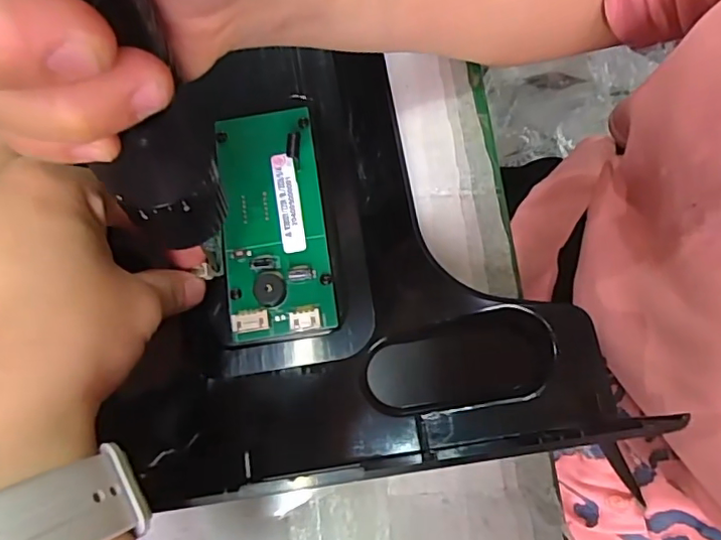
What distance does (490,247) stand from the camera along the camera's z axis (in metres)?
0.266

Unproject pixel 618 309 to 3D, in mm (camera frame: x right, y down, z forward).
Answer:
(120, 18, 261)

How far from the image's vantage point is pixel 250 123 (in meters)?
0.272

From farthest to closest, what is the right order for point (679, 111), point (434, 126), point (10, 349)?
point (434, 126) > point (679, 111) > point (10, 349)

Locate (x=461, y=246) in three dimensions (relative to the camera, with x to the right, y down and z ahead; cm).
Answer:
(4.8, -1.1, 26.4)

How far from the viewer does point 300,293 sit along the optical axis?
0.245 meters

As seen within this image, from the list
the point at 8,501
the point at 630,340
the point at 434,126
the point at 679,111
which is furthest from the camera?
the point at 434,126

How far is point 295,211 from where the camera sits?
0.843 feet

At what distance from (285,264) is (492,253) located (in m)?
0.097

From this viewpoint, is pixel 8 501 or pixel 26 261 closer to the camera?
pixel 8 501

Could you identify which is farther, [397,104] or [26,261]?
[397,104]

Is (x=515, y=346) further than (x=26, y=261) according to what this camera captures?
Yes

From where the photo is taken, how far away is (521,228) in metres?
0.407

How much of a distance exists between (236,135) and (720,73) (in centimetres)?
20.1

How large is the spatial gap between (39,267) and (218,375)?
10.3 cm

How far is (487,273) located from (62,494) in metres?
0.191

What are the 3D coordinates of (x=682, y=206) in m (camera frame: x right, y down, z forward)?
(0.125, -0.025, 0.217)

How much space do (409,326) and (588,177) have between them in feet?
0.735

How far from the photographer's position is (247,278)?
24.9cm

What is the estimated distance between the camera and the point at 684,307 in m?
0.215

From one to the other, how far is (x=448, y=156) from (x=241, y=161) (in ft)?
0.333

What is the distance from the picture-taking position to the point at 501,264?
264mm

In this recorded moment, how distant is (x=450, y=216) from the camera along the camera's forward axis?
0.268 metres
